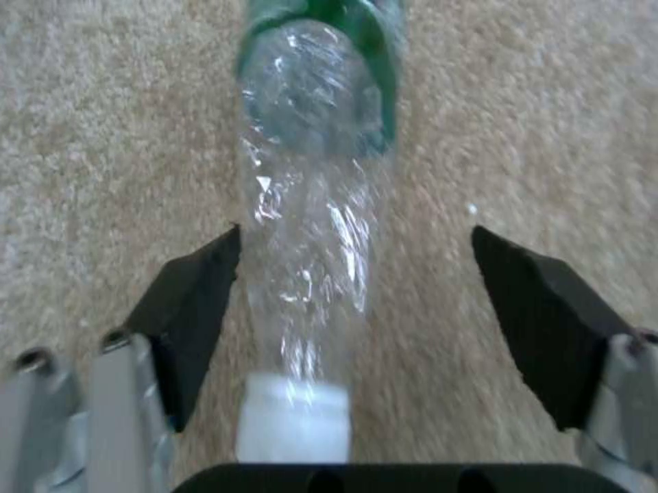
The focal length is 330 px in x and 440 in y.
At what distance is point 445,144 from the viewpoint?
167 mm

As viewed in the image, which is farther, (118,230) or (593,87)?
(593,87)

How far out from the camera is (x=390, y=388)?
5.10 inches

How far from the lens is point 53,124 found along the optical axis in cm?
15.3

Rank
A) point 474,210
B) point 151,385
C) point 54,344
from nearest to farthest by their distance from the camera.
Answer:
point 151,385 → point 54,344 → point 474,210

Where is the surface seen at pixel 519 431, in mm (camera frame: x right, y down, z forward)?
(74, 55, 129)

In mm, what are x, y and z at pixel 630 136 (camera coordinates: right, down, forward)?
(165, -45, 180)

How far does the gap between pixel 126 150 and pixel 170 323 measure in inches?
4.11

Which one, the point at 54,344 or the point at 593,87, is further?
the point at 593,87

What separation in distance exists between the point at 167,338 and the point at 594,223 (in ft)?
0.623

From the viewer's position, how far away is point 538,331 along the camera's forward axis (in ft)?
0.305

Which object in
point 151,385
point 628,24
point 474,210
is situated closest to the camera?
point 151,385

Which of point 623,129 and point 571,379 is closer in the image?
point 571,379

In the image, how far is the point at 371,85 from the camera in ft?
0.415

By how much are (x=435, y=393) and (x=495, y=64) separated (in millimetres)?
144

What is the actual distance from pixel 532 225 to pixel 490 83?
0.216 feet

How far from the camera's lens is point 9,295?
5.04 inches

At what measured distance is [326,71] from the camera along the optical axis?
119 millimetres

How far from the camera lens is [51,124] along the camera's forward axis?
153 millimetres

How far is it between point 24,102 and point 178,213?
8.9 centimetres

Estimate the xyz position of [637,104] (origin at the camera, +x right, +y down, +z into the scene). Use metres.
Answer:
(0.176, -0.061, 0.188)

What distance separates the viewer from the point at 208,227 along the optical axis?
5.64 inches
